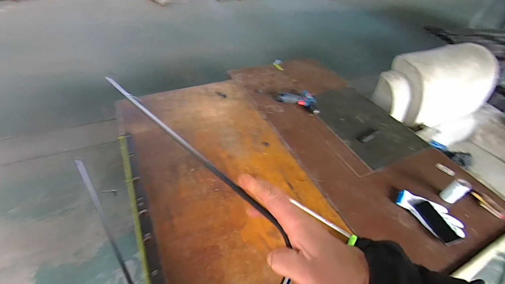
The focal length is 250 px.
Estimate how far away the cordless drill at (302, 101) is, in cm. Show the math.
Edge pixels: (278, 95), (319, 110)
Physical size ≈ 23.7 cm
Size in pixels = √((319 - 278)² + (110 - 95)²) = 44 px
Depth = focal length × physical size / size in pixels = 250 × 23.7 / 44 = 134.7 cm
